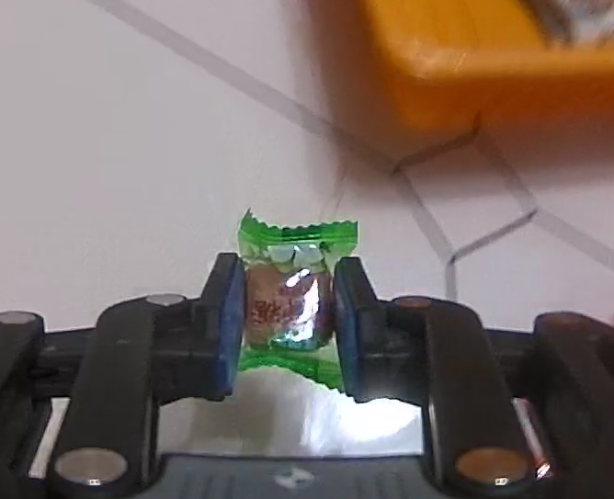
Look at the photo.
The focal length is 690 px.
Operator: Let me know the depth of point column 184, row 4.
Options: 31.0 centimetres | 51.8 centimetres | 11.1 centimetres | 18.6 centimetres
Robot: 31.0 centimetres
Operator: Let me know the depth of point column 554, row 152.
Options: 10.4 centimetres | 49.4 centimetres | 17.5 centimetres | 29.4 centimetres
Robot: 29.4 centimetres
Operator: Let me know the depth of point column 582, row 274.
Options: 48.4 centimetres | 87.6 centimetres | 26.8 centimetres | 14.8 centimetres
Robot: 26.8 centimetres
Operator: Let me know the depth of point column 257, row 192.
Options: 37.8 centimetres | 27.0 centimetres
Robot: 27.0 centimetres
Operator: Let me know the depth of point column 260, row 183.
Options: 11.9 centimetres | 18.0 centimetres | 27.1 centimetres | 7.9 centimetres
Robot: 27.1 centimetres
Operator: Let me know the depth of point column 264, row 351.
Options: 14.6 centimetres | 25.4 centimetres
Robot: 14.6 centimetres
